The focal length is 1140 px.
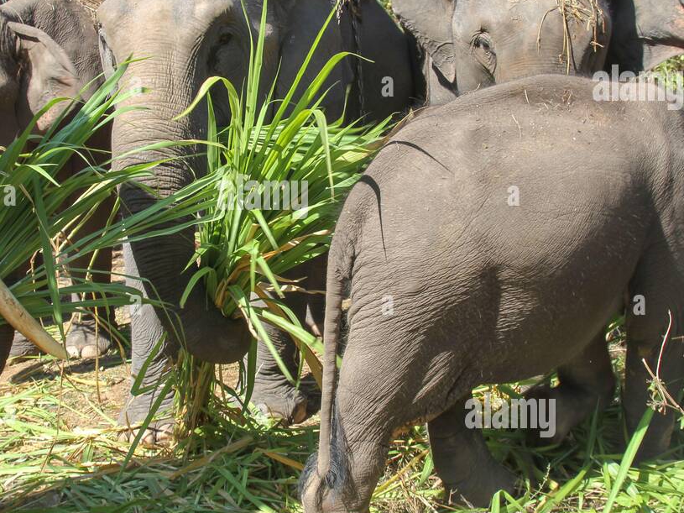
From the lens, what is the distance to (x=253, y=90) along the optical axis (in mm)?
3798

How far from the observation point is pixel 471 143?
11.1 ft

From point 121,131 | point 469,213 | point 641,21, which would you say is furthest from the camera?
point 641,21

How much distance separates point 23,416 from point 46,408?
17cm

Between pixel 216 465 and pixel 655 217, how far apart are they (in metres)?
1.72

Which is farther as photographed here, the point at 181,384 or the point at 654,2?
the point at 654,2

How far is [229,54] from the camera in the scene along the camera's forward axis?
4.37 m

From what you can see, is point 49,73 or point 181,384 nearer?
point 181,384

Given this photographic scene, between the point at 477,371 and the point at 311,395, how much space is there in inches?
63.7

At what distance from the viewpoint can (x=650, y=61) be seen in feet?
18.2

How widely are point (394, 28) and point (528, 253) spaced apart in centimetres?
348

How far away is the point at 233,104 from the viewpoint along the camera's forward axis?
12.2 feet

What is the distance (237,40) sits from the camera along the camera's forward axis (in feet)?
14.4

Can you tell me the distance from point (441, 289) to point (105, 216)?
323 centimetres

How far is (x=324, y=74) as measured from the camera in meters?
3.53

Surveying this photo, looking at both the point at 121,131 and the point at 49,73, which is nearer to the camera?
the point at 121,131

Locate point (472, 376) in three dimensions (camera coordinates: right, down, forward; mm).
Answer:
(398, 366, 3518)

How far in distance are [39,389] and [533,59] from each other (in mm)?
2679

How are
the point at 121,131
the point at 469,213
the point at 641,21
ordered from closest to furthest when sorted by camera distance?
1. the point at 469,213
2. the point at 121,131
3. the point at 641,21

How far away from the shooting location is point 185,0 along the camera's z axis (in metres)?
4.25

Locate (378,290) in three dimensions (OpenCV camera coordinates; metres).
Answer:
(0.11, 0.10, 3.38)

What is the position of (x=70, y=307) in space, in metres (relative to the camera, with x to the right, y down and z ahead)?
(-0.82, 0.16, 3.41)

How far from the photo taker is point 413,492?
3.76 m
